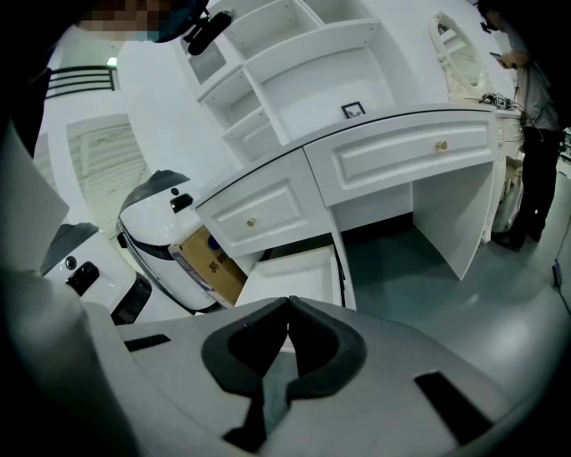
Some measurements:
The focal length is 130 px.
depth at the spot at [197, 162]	93.3cm
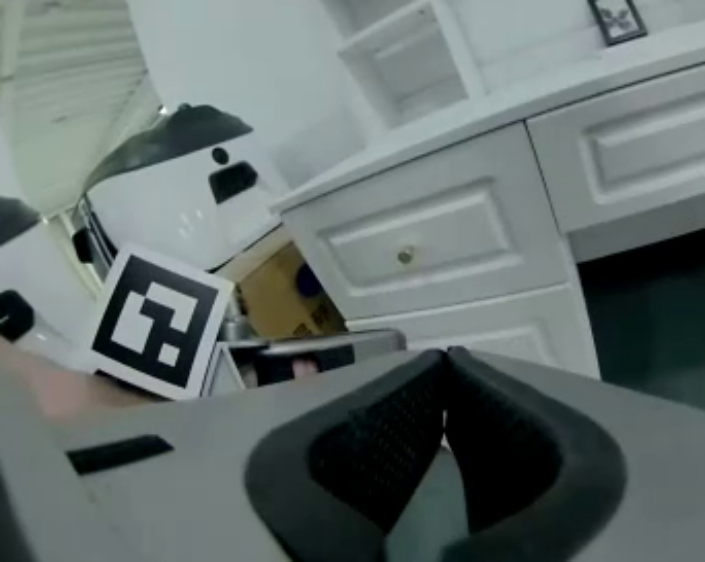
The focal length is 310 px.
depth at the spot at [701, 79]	13.1cm
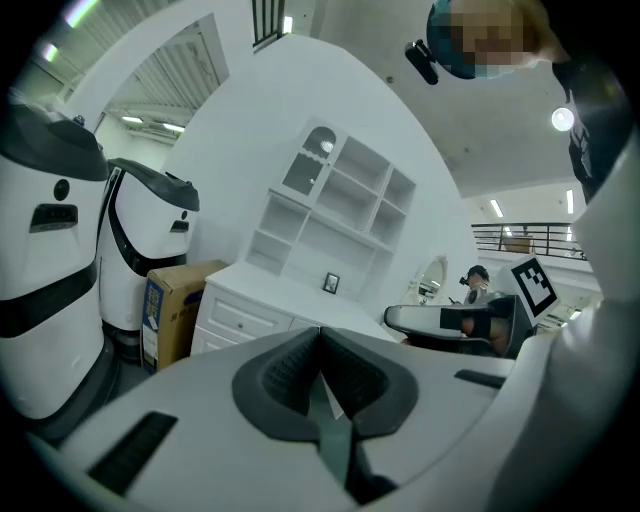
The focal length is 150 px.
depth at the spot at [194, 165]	97.9cm
